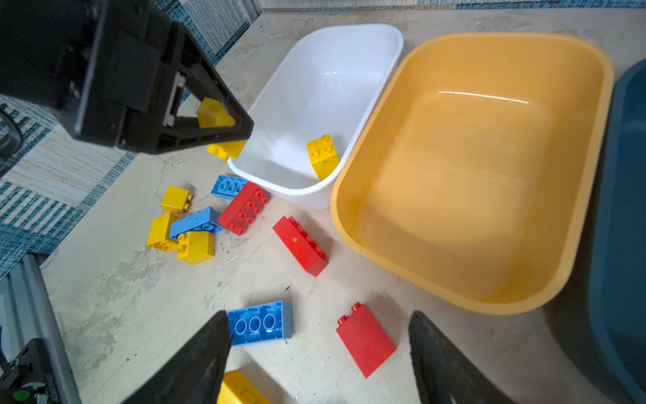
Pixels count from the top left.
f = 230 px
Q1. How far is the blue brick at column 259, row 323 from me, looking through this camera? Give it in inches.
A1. It's roughly 9.2 inches from the lens.

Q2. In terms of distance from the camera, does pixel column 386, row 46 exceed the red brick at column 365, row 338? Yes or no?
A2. yes

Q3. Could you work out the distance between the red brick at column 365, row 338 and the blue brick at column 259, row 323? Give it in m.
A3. roughly 0.112 metres

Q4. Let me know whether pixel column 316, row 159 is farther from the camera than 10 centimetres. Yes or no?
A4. yes

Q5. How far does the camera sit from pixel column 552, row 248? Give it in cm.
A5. 14.9 centimetres, roughly.

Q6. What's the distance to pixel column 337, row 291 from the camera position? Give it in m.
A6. Its depth is about 0.235 metres.

